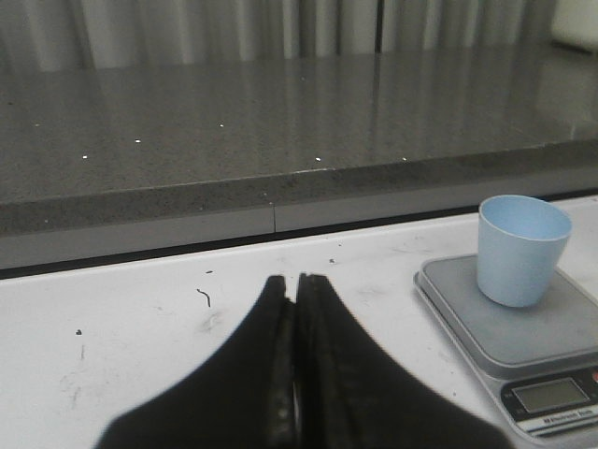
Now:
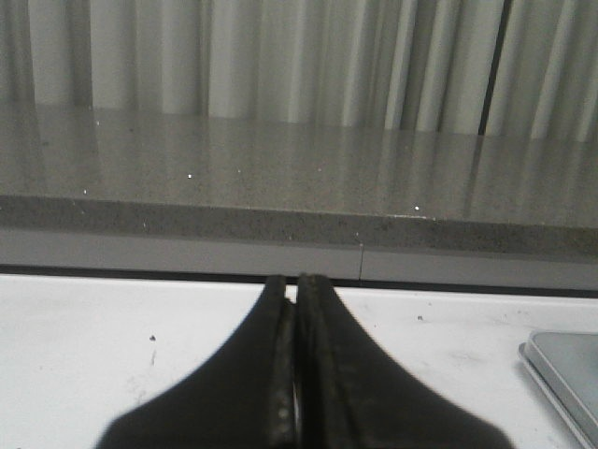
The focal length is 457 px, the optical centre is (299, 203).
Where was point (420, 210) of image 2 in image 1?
[323, 161]
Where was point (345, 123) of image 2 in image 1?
[243, 57]
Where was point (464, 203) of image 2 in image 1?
[361, 144]
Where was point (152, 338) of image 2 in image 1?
[78, 332]
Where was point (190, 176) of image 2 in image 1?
[85, 157]
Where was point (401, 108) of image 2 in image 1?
[299, 36]
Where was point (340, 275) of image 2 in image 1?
[257, 232]
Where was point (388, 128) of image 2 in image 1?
[287, 57]
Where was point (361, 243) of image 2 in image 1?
[270, 202]
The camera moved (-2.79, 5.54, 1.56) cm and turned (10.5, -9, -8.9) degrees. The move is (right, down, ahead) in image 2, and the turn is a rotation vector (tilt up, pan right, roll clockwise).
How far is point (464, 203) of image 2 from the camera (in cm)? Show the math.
Match in image 1: (361, 144)
Lens distortion: small
Without the rotation = (361, 144) rotated by (-10.5, 9, 8.9) degrees = (438, 244)
Shift in y = 244 - 203 = 41 px
Pixels from centre = 244 - 203 = 41 px
Depth = (focal length * move down - pixels from centre * move ahead) / shift = (457 * 5.54 - 41 * 1.56) / 41 = (2531.78 - 63.96) / 41 = 2467.82 / 41 = 60.2 cm
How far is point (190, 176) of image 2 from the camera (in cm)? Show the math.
Match in image 1: (85, 157)
Lens distortion: small
Without the rotation = (85, 157) rotated by (-10.5, 9, 8.9) degrees = (171, 216)
Shift in y = 216 - 176 = 40 px
Pixels from centre = 216 - 203 = 13 px
Depth = (focal length * move down - pixels from centre * move ahead) / shift = (457 * 5.54 - 13 * 1.56) / 40 = (2531.78 - 20.28) / 40 = 2511.5 / 40 = 62.8 cm
